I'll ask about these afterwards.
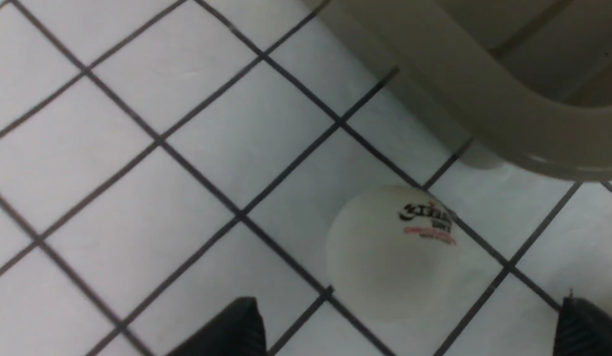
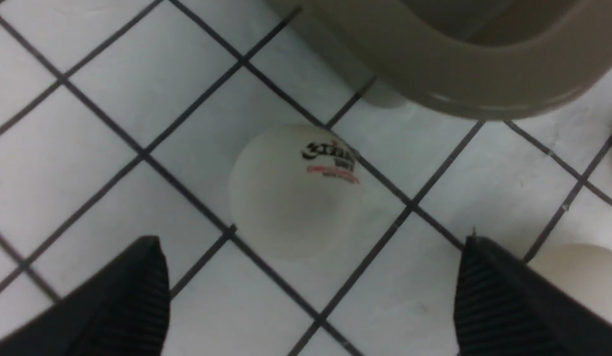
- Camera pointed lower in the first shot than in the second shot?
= no
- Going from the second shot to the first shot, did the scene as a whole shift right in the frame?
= yes
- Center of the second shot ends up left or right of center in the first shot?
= right
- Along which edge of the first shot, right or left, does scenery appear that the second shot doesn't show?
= left
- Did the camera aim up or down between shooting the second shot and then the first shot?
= up
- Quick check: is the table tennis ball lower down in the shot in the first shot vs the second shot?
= yes
